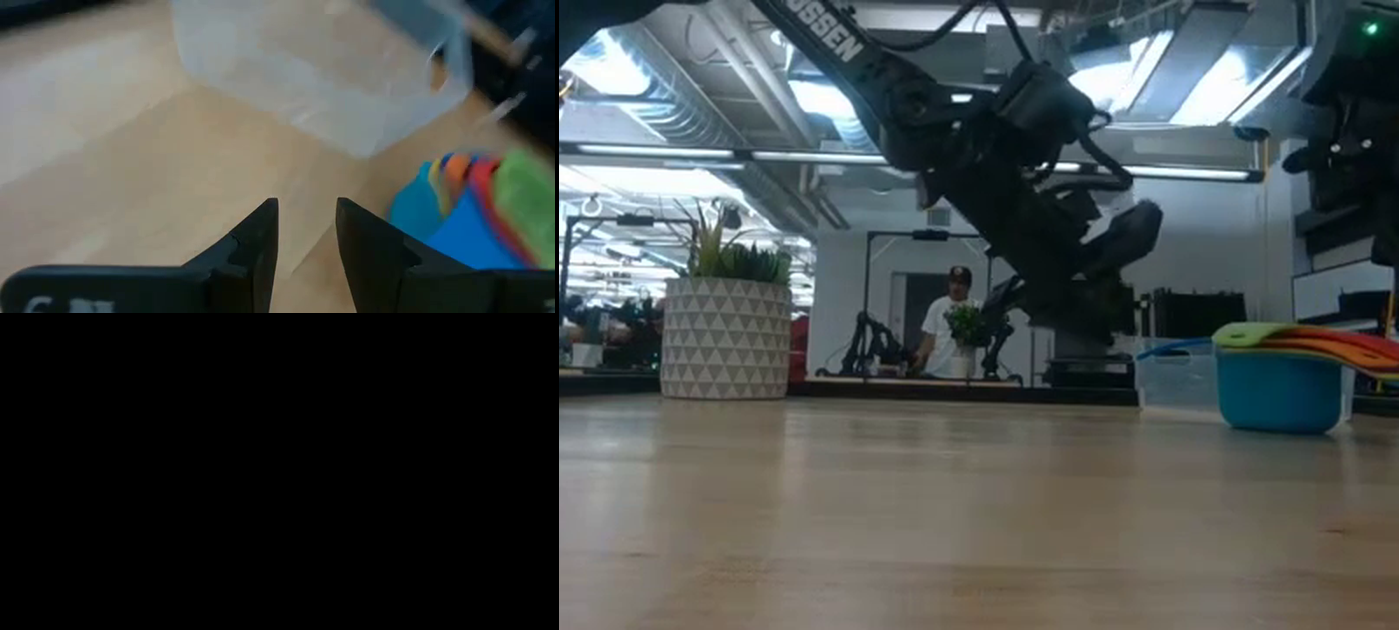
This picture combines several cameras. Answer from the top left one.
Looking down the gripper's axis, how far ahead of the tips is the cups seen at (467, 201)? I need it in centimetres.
Around 2.9 cm

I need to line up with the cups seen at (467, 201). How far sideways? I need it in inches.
Right: 3.3 in

